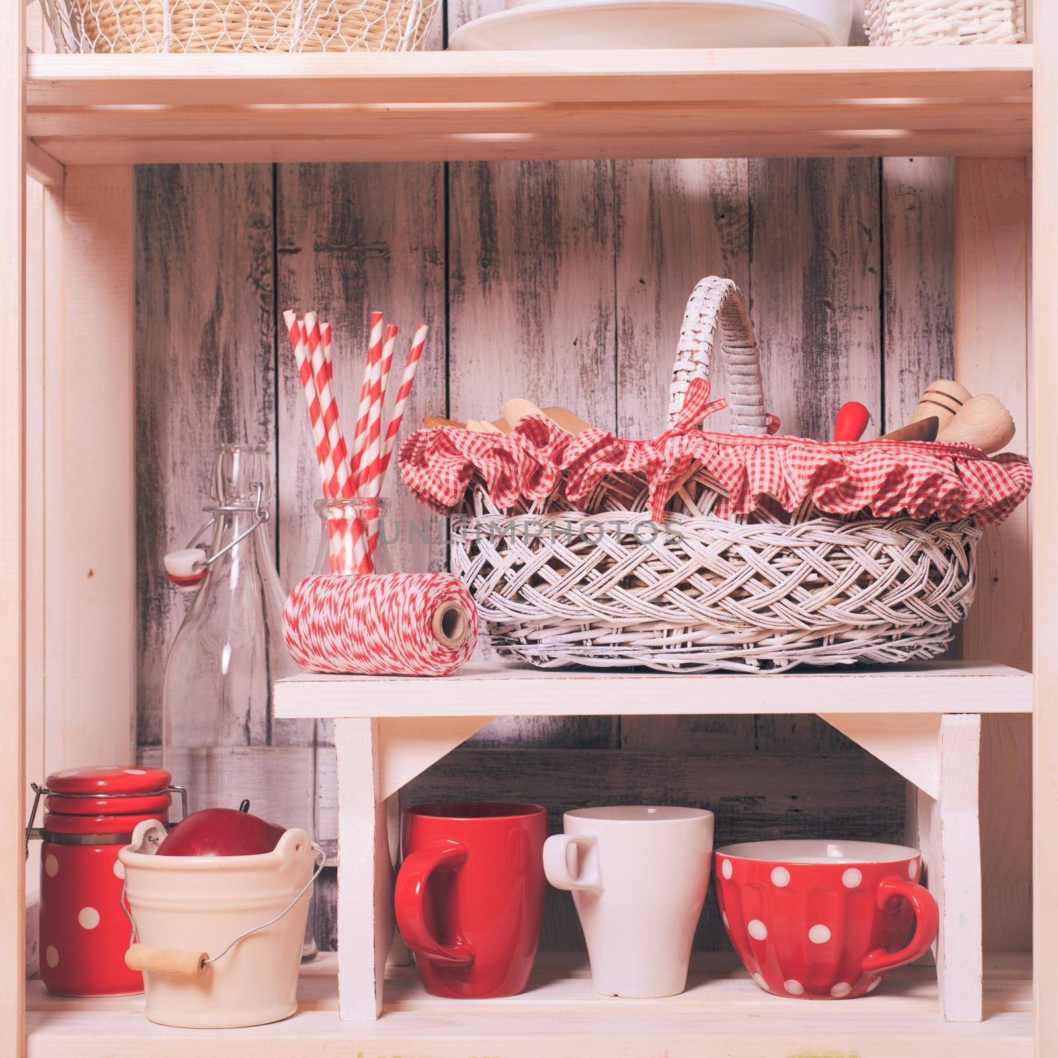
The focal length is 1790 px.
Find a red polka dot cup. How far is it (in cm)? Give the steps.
Location: (824, 914)
Edges: (721, 906), (936, 923)
Size in the image = sqrt((936 - 721)^2 + (923 - 906)^2) = 216 px
Real size: about 12.1 cm
Distance from the camera = focal length * real size / size in the image = 1790 * 12.1 / 216 = 100.3 cm
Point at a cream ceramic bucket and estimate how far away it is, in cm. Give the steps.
Location: (211, 924)
Edges: (156, 820), (248, 1023)
Size in the image = sqrt((248 - 156)^2 + (1023 - 820)^2) = 223 px
Real size: about 12.3 cm
Distance from the camera = focal length * real size / size in the image = 1790 * 12.3 / 223 = 98.7 cm
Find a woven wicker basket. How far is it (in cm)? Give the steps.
Location: (710, 562)
Edges: (452, 553), (973, 570)
Size in the image = sqrt((973 - 452)^2 + (570 - 553)^2) = 521 px
Real size: about 28.9 cm
Distance from the camera = focal length * real size / size in the image = 1790 * 28.9 / 521 = 99.3 cm
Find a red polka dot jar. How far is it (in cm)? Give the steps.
Location: (90, 874)
Edges: (75, 994), (105, 768)
Size in the image = sqrt((105 - 75)^2 + (994 - 768)^2) = 228 px
Real size: about 13.5 cm
Distance from the camera = focal length * real size / size in the image = 1790 * 13.5 / 228 = 106.0 cm
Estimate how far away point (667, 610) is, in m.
0.98
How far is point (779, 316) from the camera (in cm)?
124.6
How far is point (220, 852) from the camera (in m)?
0.99
